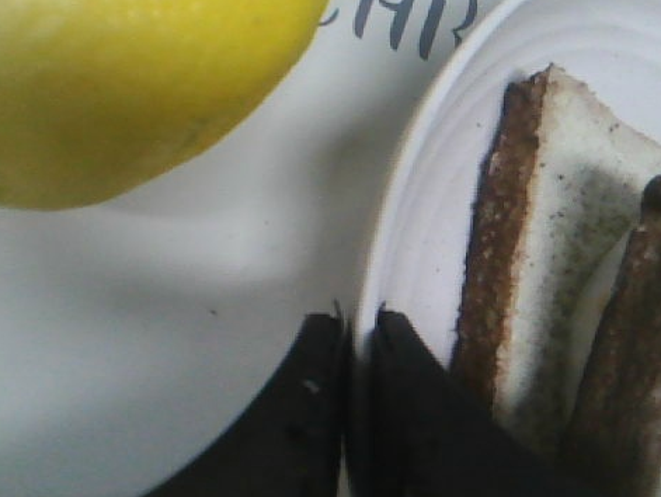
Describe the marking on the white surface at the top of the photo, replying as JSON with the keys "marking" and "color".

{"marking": "partly visible lettering", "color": "dark gray"}

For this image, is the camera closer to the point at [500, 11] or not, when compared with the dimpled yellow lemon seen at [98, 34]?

no

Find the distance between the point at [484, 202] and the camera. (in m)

roughly 0.150 metres

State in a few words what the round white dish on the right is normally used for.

holding or serving food

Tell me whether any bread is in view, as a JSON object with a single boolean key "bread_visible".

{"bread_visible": true}

